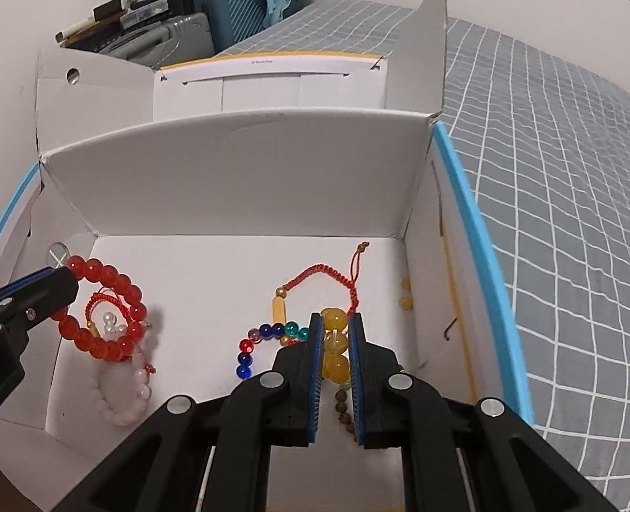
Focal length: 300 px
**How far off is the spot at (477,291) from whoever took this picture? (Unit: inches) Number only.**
4.1

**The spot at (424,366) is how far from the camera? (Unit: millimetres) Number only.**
173

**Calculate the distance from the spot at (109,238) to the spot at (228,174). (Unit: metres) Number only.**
0.179

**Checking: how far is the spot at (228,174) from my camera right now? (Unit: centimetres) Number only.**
20.2

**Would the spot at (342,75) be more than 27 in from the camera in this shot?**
no

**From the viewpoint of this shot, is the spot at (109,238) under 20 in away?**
yes

